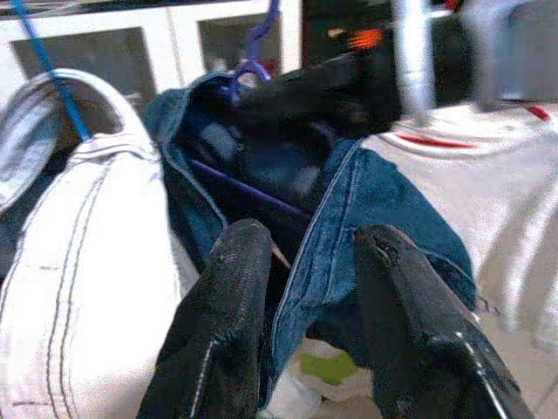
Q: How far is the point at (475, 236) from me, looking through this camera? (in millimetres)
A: Somewhere near 442 millimetres.
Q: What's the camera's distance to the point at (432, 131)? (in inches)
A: About 15.6 inches from the camera.
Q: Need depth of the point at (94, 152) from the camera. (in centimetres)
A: 16.7 centimetres, roughly.
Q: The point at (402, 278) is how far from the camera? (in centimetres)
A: The camera is 7.0 centimetres from the point at (402, 278).
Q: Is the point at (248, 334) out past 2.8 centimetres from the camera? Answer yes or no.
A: yes
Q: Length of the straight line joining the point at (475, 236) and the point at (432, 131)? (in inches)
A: Around 5.9 inches, point to point.
